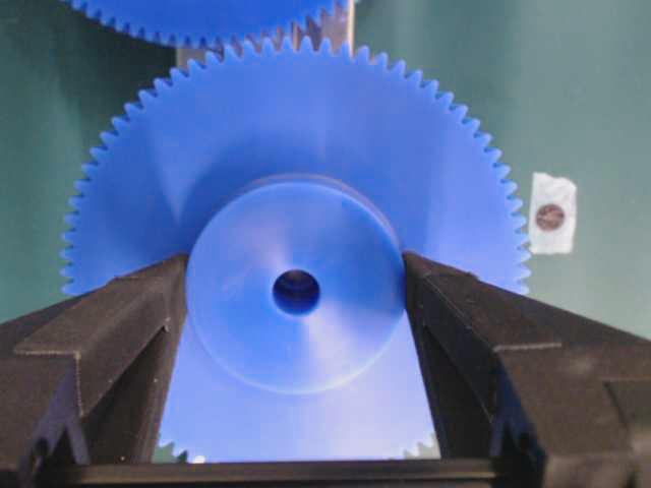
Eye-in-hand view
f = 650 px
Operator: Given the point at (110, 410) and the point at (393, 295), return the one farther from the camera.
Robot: point at (393, 295)
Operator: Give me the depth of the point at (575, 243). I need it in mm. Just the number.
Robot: 259
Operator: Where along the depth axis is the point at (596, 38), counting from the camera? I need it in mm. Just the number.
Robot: 237
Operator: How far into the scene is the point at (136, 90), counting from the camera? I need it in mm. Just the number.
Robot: 247
